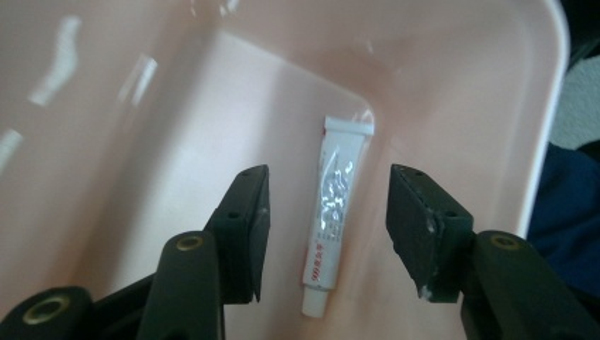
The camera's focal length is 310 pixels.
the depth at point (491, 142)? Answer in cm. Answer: Looks like 12.1 centimetres.
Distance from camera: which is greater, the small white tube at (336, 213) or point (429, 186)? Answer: The small white tube at (336, 213) is the more distant one.
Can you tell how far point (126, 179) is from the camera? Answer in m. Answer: Looks like 0.181 metres.
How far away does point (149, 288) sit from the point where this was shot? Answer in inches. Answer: Depth: 2.6 inches.
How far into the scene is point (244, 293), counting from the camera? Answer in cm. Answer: It's roughly 7.7 centimetres from the lens.
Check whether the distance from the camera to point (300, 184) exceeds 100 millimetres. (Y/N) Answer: Y
